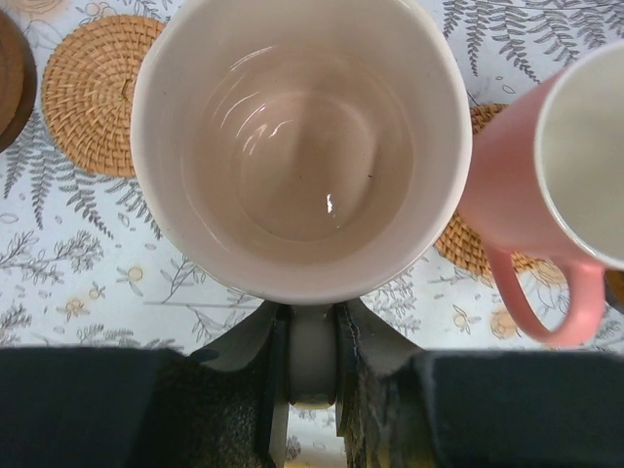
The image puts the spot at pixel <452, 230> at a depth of 23cm.
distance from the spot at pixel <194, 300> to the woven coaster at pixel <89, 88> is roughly 14cm
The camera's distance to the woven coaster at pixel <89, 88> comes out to 22cm.
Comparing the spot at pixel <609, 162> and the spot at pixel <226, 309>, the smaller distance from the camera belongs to the spot at pixel <609, 162>.
